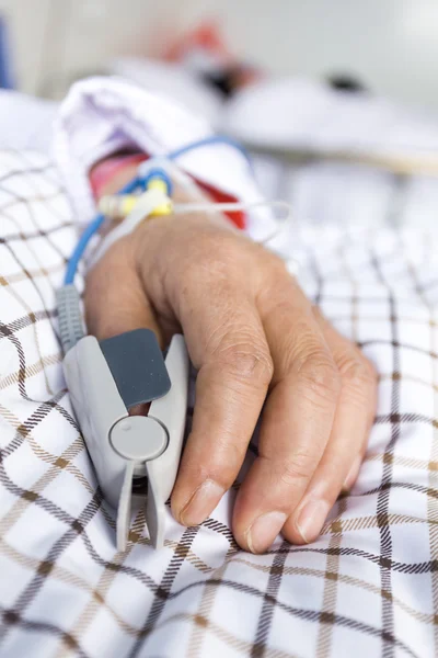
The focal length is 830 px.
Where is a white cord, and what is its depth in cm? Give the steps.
Pixel: (194, 207)
Opposite edges: (102, 240), (290, 216)
Span in the image = sqrt((290 - 102)^2 + (240 - 216)^2) = 190 px
Physical span ≈ 6.9 cm
Depth = focal length * physical span / span in the image = 830 * 6.9 / 190 = 30.1 cm
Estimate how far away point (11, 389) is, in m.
0.23
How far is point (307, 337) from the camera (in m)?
0.25
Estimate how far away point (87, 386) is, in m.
0.23
